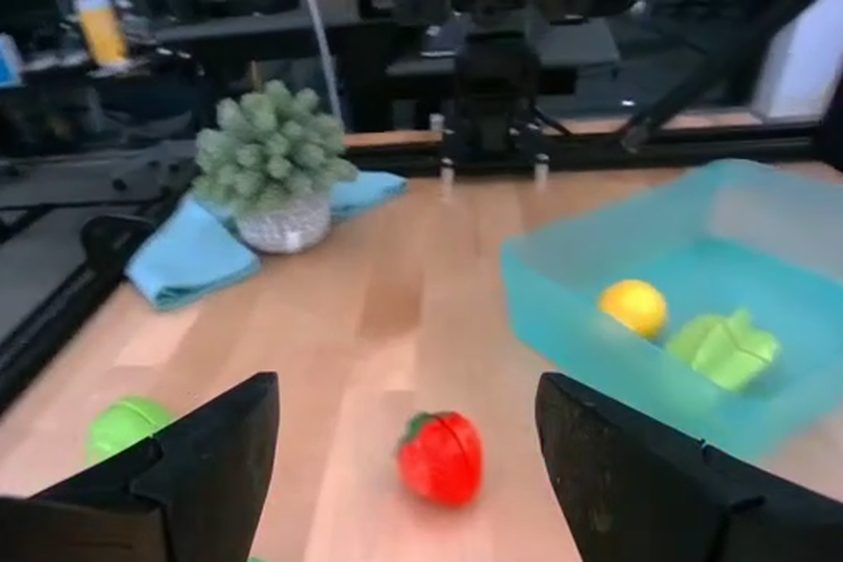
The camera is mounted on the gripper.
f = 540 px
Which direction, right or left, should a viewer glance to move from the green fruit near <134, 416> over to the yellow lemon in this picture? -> Right
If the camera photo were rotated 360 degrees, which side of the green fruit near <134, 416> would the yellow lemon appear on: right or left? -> Right
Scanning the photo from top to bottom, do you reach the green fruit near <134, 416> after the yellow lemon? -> Yes
